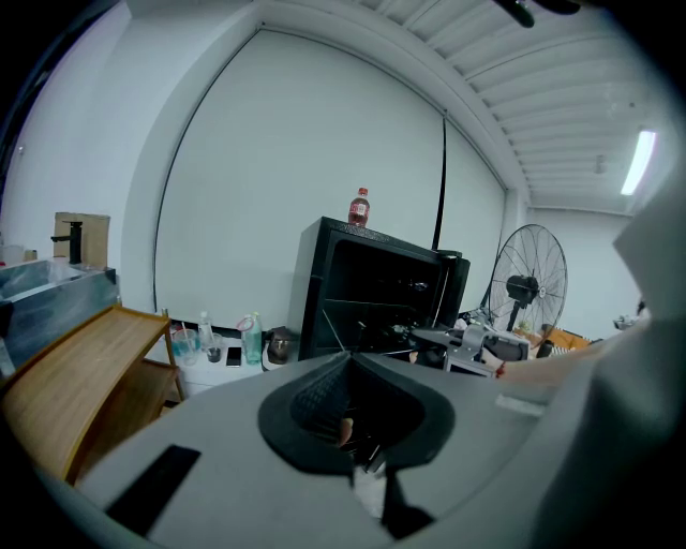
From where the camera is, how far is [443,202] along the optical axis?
115.5cm

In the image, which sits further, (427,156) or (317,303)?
(427,156)

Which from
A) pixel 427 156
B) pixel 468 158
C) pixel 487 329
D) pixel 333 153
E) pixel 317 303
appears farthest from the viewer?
pixel 468 158

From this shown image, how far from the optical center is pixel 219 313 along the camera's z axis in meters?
0.672

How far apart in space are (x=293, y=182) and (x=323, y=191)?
157mm

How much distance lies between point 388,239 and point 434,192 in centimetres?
113.1

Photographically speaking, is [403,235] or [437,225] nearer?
[403,235]

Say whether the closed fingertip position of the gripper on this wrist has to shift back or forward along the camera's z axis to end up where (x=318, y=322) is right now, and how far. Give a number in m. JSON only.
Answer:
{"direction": "forward", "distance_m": 0.194}

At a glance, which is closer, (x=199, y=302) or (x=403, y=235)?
(x=199, y=302)

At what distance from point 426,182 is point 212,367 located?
1.708 metres

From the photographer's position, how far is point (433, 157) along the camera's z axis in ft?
3.458

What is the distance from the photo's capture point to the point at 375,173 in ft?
2.864

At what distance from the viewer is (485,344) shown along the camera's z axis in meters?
0.170

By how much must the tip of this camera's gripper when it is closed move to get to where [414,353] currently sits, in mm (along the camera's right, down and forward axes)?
(105, 78, 129)

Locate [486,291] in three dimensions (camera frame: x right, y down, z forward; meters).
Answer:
(2.102, 0.261, 1.965)

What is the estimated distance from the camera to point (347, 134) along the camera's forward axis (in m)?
0.767

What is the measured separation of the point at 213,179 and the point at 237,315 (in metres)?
0.668

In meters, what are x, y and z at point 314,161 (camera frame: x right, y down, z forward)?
(-0.159, -0.582, 0.730)

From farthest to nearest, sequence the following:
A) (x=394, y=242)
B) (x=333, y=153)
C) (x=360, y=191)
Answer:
(x=333, y=153)
(x=360, y=191)
(x=394, y=242)

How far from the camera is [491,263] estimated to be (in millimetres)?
1890

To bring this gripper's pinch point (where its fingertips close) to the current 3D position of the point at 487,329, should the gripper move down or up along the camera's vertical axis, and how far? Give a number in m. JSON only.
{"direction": "down", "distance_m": 0.025}

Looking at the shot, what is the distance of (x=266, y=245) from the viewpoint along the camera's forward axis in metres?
0.716

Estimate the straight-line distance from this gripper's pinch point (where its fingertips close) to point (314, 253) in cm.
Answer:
20.4

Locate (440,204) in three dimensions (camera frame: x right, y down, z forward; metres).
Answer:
(0.766, -0.565, 1.144)

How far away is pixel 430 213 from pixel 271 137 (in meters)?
1.142

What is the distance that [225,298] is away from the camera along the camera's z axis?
2.221ft

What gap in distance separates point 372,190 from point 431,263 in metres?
0.681
